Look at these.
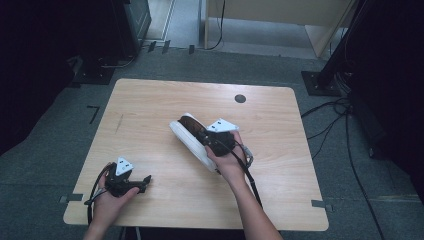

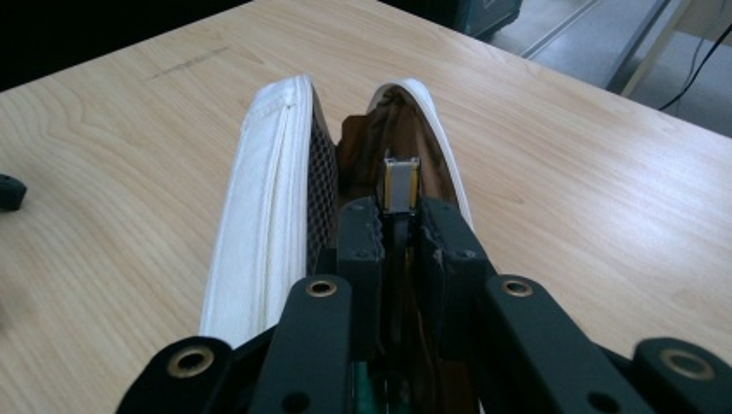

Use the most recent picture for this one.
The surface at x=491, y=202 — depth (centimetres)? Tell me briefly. Roughly 26.1 cm.
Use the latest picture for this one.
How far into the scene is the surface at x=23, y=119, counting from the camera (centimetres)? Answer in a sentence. The camera is 30.8 cm from the surface at x=23, y=119.
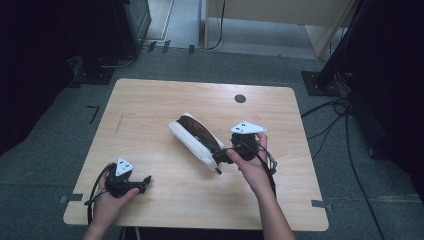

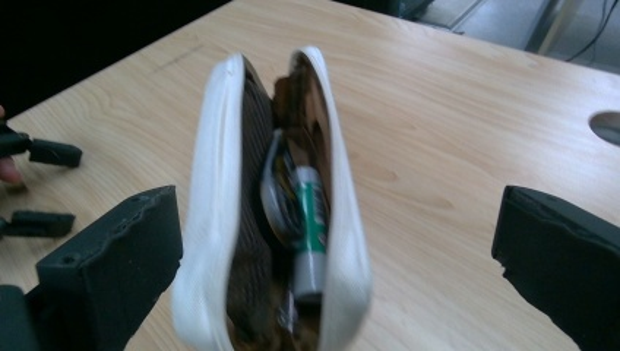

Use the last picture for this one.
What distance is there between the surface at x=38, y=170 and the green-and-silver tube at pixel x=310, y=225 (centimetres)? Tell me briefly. Just about 30.6 cm.
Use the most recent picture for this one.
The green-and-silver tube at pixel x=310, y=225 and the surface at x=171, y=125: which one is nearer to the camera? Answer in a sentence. The green-and-silver tube at pixel x=310, y=225 is closer to the camera.
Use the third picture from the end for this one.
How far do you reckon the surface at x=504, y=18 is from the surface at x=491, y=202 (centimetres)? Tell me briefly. Around 178.2 cm.
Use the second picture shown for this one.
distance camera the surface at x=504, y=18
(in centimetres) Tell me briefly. Looks like 171.6 cm.
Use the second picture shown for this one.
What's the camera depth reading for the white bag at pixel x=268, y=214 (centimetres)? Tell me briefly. Close to 11.9 cm.
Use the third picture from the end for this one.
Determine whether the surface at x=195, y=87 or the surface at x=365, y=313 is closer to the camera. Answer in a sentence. That's the surface at x=365, y=313.
